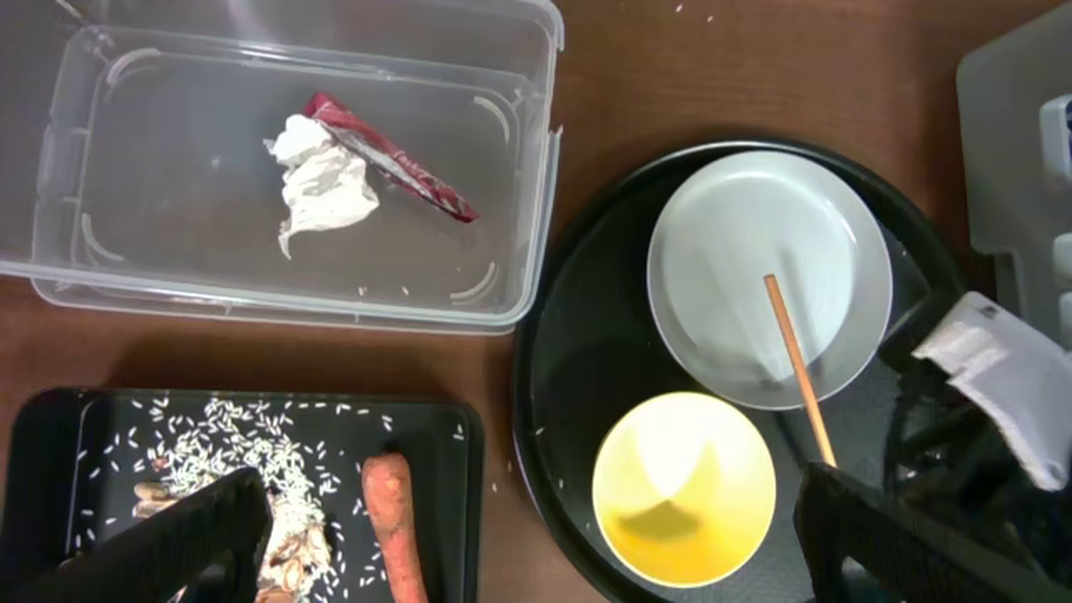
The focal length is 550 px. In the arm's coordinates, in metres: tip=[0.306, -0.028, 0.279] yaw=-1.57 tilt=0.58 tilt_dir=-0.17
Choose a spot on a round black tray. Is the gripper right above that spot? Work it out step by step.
Round black tray: at (593, 362)
Spot straight below the gripper: (489, 398)
Error right in the picture ~ 0.073 m
Error up in the picture ~ 0.026 m
Picture right, in the arm's axes = (cos(yaw), sin(yaw)) = (cos(-1.57), sin(-1.57)) = (0.001, -1.000)
Picture up, in the arm's axes = (-sin(yaw), cos(yaw)) = (1.000, 0.001)
Move = error right * picture right + error up * picture up = 0.073 * (0.001, -1.000) + 0.026 * (1.000, 0.001) = (0.026, -0.073) m
Goal = tip + move = (0.306, -0.028) + (0.026, -0.073) = (0.332, -0.101) m
Distance to move = sqrt(0.026**2 + (-0.073)**2) = 0.077 m
Lined up (within 0.02 m)? 0.077 >= 0.02, so no
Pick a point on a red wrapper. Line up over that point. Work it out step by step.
Red wrapper: at (355, 134)
Spot straight below the gripper: (489, 398)
Error right in the picture ~ -0.091 m
Error up in the picture ~ 0.170 m
Picture right, in the arm's axes = (cos(yaw), sin(yaw)) = (cos(-1.57), sin(-1.57)) = (0.001, -1.000)
Picture up, in the arm's axes = (-sin(yaw), cos(yaw)) = (1.000, 0.001)
Move = error right * picture right + error up * picture up = -0.091 * (0.001, -1.000) + 0.170 * (1.000, 0.001) = (0.170, 0.091) m
Goal = tip + move = (0.306, -0.028) + (0.170, 0.091) = (0.476, 0.063) m
Distance to move = sqrt(0.170**2 + 0.091**2) = 0.193 m
Lined up before the move (within 0.02 m)? 0.193 >= 0.02, so no
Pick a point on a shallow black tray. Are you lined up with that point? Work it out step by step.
Shallow black tray: at (72, 421)
Spot straight below the gripper: (489, 398)
Error right in the picture ~ -0.261 m
Error up in the picture ~ -0.016 m
Picture right, in the arm's axes = (cos(yaw), sin(yaw)) = (cos(-1.57), sin(-1.57)) = (0.001, -1.000)
Picture up, in the arm's axes = (-sin(yaw), cos(yaw)) = (1.000, 0.001)
Move = error right * picture right + error up * picture up = -0.261 * (0.001, -1.000) + (-0.016) * (1.000, 0.001) = (-0.016, 0.261) m
Goal = tip + move = (0.306, -0.028) + (-0.016, 0.261) = (0.290, 0.233) m
Distance to move = sqrt((-0.016)**2 + 0.261**2) = 0.261 m
Lined up (within 0.02 m)? 0.261 >= 0.02, so no
